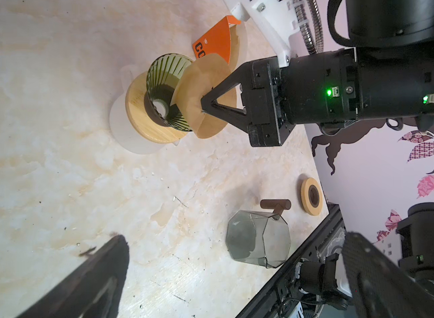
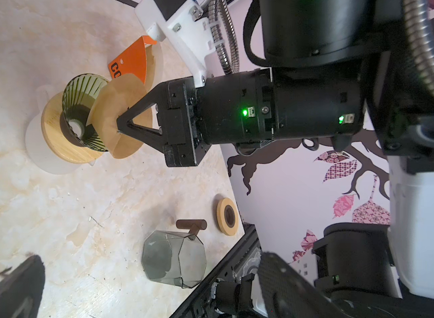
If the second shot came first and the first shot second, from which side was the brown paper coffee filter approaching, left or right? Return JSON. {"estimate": "left"}
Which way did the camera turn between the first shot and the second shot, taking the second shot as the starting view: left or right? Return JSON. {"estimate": "left"}
